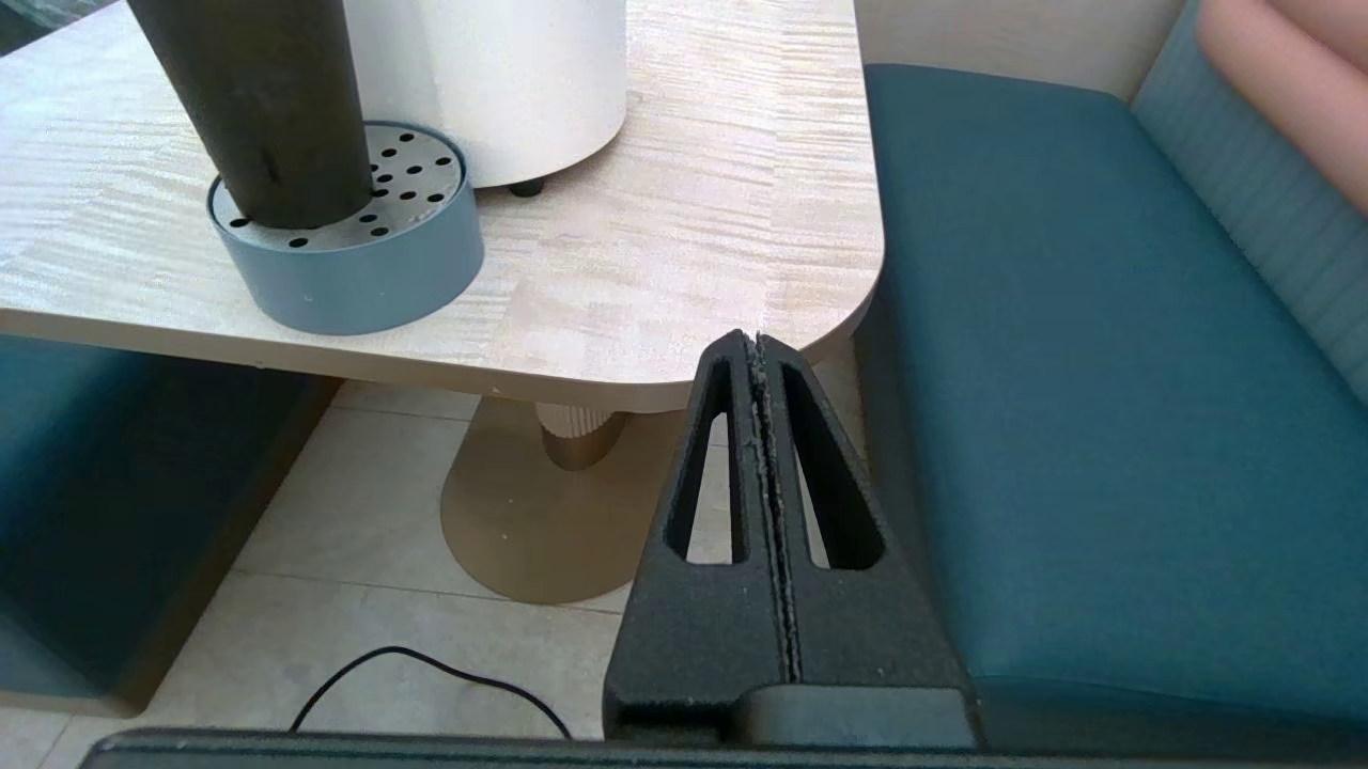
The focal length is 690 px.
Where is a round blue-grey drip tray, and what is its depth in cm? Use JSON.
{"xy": [354, 276], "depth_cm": 31.2}
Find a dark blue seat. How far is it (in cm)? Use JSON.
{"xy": [1118, 430], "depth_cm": 71.7}
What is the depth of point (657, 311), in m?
0.355
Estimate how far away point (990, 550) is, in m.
0.616
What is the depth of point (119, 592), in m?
0.796
